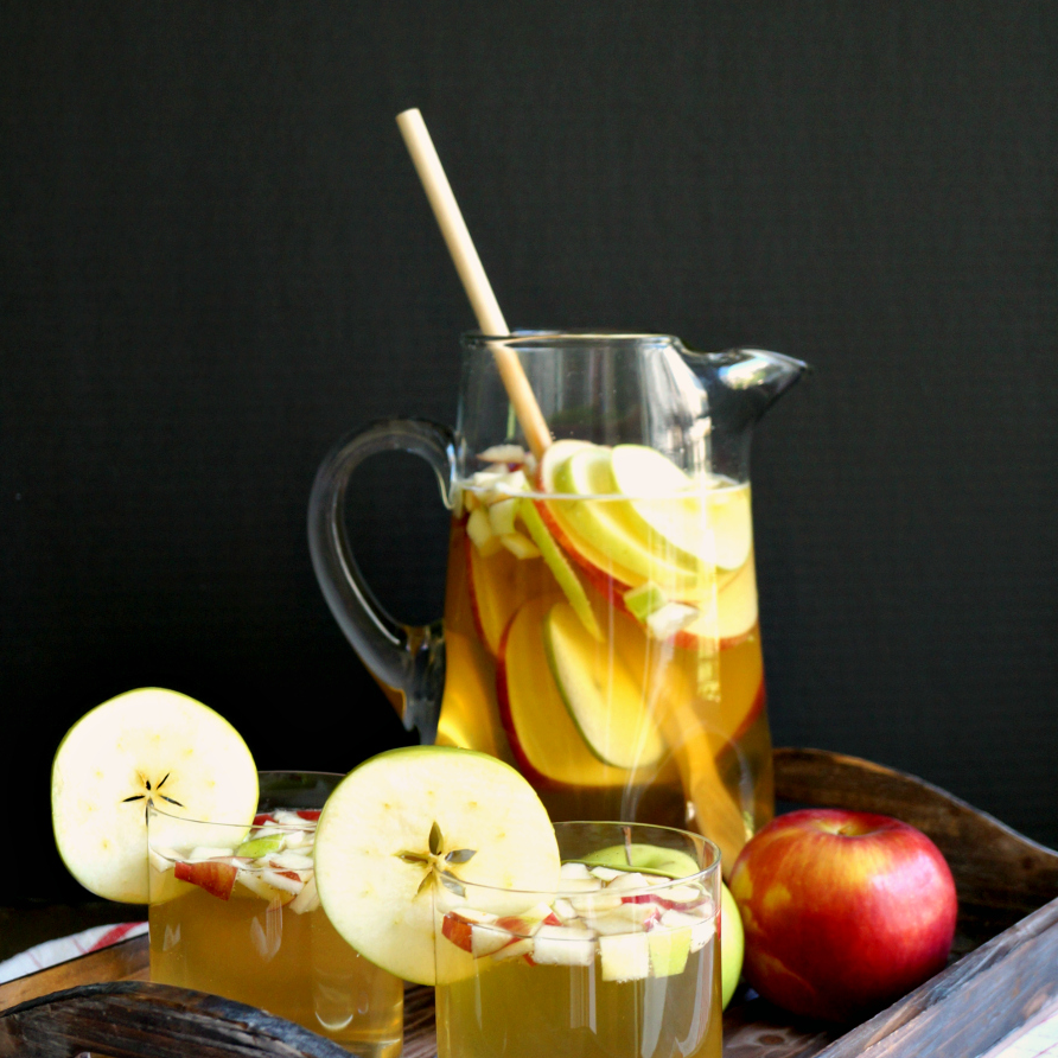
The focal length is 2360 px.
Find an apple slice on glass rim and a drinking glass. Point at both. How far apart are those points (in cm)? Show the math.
Apple slice on glass rim: at (427, 852), depth: about 73.5 cm
Drinking glass: at (263, 942), depth: about 76.2 cm
Difference in the image plane: about 6.3 cm
Depth difference = 76.2 - 73.5 = 2.7 cm
Total distance = sqrt(difference in the image plane^2 + depth difference^2) = sqrt(6.3^2 + 2.7^2) = 6.9 cm
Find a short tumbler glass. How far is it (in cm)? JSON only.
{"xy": [587, 1000], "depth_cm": 69.8}
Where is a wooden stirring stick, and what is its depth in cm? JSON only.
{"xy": [540, 440], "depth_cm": 88.5}
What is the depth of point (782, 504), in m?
1.096
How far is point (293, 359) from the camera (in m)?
1.069
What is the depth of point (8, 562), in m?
1.071
